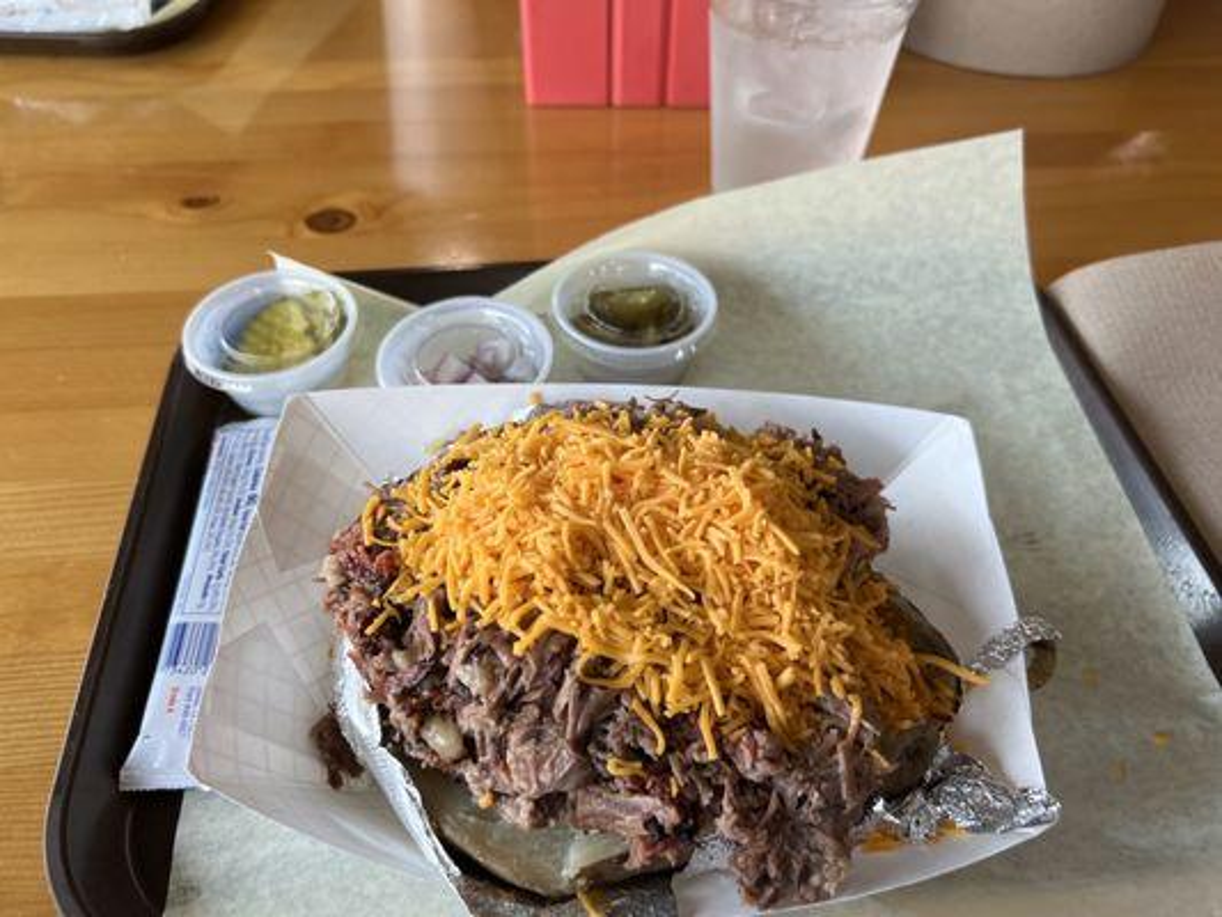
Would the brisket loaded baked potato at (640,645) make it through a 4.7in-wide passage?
No
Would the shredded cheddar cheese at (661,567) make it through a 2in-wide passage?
No
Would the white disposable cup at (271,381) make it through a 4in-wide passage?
Yes
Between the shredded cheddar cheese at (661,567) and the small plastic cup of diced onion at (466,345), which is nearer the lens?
shredded cheddar cheese
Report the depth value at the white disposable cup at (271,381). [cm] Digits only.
55.8
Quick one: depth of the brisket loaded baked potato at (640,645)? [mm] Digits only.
411
